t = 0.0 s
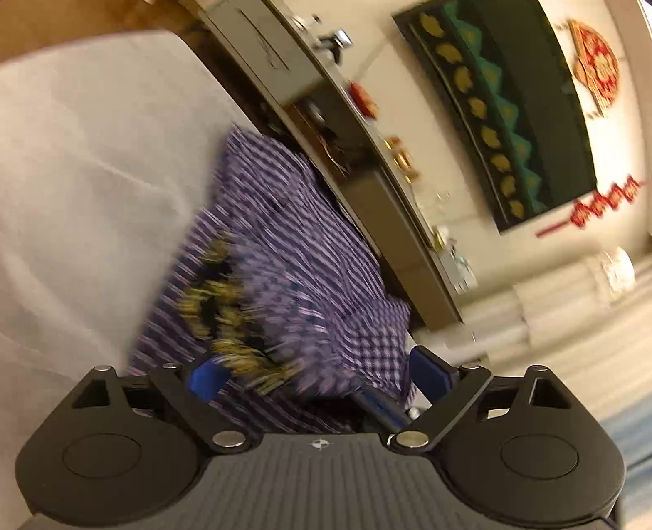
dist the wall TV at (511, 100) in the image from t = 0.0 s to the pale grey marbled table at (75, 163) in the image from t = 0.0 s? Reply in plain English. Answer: Straight-line distance, the wall TV at (511, 100) in the image from t = 0.0 s to the pale grey marbled table at (75, 163) in the image from t = 0.0 s: 178.2 cm.
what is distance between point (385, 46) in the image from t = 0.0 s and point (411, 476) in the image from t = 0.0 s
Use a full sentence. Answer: A straight line from point (385, 46) in the image from t = 0.0 s to point (411, 476) in the image from t = 0.0 s would be 174.8 cm long.
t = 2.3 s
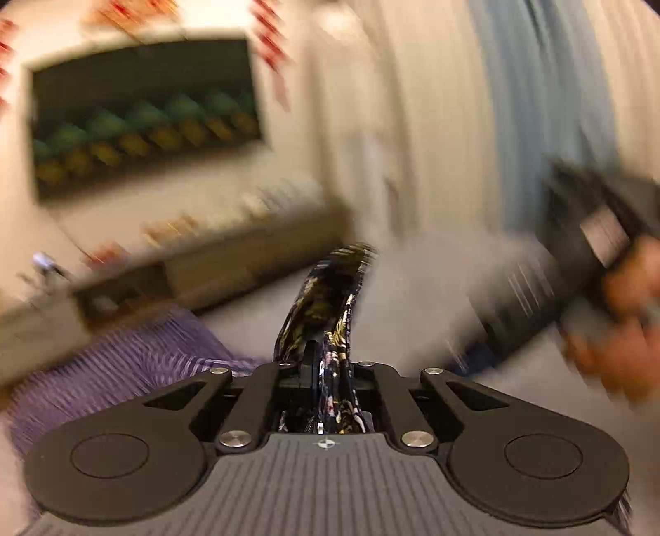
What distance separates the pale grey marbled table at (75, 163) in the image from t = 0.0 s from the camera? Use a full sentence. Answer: Measured from the camera, the pale grey marbled table at (75, 163) in the image from t = 0.0 s is 14.9 cm away.
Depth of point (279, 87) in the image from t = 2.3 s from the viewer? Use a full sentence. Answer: Seen from the camera, point (279, 87) in the image from t = 2.3 s lies at a depth of 184.6 cm.
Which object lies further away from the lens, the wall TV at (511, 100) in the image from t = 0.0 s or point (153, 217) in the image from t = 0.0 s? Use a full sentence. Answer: Of the wall TV at (511, 100) in the image from t = 0.0 s and point (153, 217) in the image from t = 0.0 s, the more remote from the camera is the wall TV at (511, 100) in the image from t = 0.0 s.
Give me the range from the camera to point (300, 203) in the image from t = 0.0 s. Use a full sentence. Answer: Measured from the camera, point (300, 203) in the image from t = 0.0 s is 33.4 cm away.
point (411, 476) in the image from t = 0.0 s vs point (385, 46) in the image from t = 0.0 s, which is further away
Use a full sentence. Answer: Of point (411, 476) in the image from t = 0.0 s and point (385, 46) in the image from t = 0.0 s, the more distant from the viewpoint is point (385, 46) in the image from t = 0.0 s.
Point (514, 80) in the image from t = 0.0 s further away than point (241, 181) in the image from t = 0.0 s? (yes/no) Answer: Yes
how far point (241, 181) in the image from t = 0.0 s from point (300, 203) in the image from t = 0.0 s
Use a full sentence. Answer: The vector from point (241, 181) in the image from t = 0.0 s to point (300, 203) in the image from t = 0.0 s has a length of 7.7 cm.
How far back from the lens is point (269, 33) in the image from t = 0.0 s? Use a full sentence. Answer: The distance from the camera to point (269, 33) in the image from t = 0.0 s is 105.5 cm.
